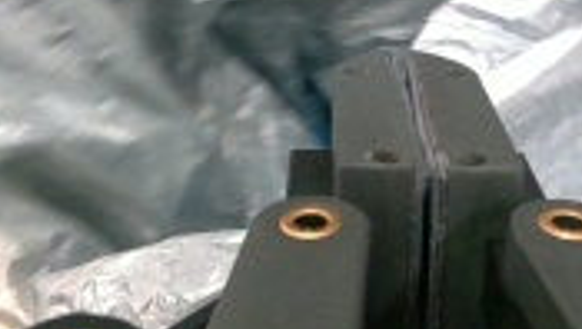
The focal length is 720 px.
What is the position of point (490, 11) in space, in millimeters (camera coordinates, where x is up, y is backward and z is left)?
(58, -266, -76)

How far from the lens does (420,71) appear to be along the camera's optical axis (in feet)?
0.413

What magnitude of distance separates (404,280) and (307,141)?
218 millimetres

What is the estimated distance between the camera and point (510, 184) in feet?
0.291

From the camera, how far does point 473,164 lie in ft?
0.298

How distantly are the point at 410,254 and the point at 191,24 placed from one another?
0.694ft

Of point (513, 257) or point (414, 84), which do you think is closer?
point (513, 257)

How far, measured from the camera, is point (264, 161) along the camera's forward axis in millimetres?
298

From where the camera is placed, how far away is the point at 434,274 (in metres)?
0.092

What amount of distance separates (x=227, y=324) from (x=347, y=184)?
0.097 ft

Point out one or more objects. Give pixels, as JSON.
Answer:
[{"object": "liner", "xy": [154, 71]}]

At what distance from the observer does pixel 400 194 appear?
3.50 inches

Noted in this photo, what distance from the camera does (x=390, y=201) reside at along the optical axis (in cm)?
8.9

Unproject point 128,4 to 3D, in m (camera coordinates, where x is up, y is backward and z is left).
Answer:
(0.057, -0.261, 0.057)

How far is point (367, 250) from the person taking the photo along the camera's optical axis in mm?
76
